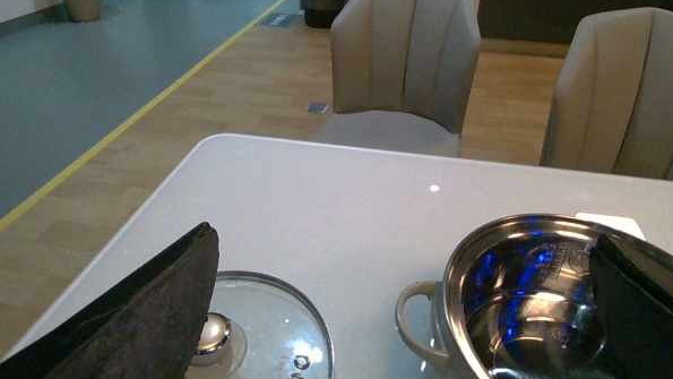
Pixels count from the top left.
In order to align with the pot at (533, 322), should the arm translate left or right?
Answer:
right
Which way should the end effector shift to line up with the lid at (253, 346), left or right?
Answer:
left
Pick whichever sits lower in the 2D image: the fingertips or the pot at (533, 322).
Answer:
the pot at (533, 322)
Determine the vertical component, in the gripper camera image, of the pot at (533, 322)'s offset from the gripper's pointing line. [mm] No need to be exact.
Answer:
303 mm down
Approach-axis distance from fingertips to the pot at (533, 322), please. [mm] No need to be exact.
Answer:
221 mm
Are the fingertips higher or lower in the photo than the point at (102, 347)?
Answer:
higher
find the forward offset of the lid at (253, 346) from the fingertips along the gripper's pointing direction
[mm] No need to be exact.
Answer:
221 mm
